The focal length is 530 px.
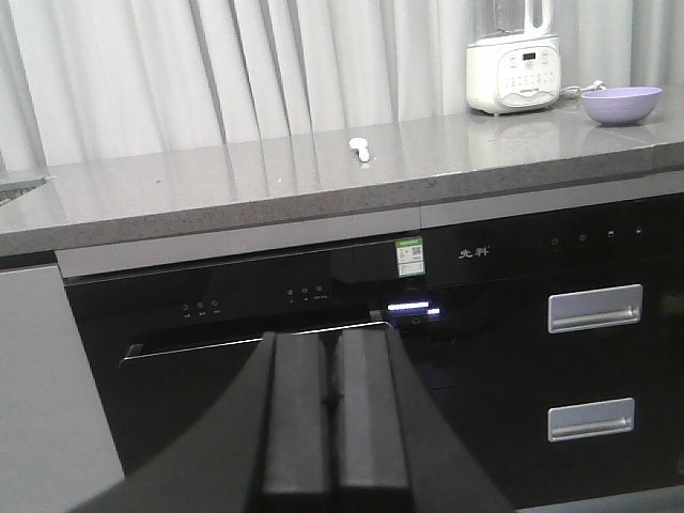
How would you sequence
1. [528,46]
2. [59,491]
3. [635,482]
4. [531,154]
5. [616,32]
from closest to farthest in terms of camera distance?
[531,154] < [59,491] < [635,482] < [528,46] < [616,32]

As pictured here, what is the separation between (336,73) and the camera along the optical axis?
1.399 m

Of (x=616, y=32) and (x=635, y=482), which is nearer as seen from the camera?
(x=635, y=482)

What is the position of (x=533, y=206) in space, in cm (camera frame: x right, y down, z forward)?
(33.4, -4.5, 86.7)

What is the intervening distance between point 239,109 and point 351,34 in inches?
13.88

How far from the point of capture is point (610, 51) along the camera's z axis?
140.0cm

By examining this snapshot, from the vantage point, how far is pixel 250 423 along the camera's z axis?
8.1 centimetres

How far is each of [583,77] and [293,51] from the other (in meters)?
0.781

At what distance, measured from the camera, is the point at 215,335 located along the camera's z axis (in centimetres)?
90.7

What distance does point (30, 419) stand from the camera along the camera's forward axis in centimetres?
93.3

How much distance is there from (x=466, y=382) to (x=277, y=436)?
0.959m

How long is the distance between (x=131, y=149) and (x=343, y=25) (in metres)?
0.664

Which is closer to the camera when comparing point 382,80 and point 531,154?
point 531,154

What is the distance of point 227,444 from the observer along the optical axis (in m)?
0.075

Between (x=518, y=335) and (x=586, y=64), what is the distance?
86.3 centimetres

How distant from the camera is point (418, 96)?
4.662ft

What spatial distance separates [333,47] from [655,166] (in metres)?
0.834

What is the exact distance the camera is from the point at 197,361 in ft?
2.966

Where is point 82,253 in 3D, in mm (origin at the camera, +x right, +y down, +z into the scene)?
(-396, 31, 852)

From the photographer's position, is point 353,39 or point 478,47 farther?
point 353,39

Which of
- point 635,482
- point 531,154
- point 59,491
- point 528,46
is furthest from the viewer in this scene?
point 528,46

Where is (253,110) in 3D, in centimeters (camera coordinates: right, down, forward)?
(-20.5, -33.4, 142.6)

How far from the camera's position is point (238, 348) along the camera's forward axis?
89.4cm
